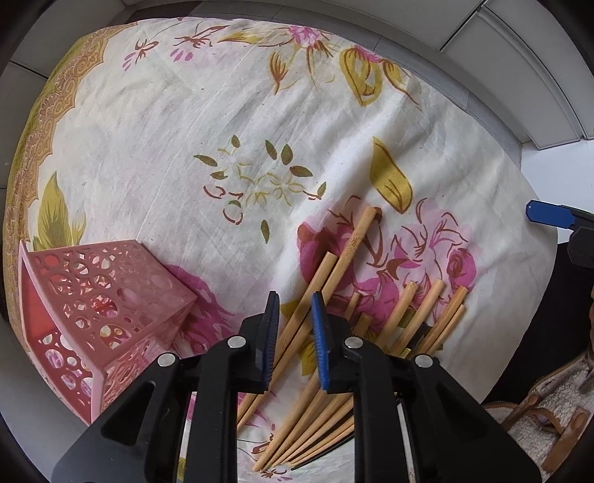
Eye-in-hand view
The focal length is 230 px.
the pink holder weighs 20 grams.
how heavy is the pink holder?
20 grams
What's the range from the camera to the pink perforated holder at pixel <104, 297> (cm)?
7.4
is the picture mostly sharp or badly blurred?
mostly sharp
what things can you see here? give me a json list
["pink perforated holder", "wooden sticks", "floral tablecloth", "gripper jaws", "fleecy item with brown trim", "tiled floor"]
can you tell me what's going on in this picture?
a gripper is held over a table with a floral cloth, where a bunch of wooden sticks lies near a pink holder with cut-out holes.
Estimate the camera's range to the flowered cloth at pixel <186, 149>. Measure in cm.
13.6
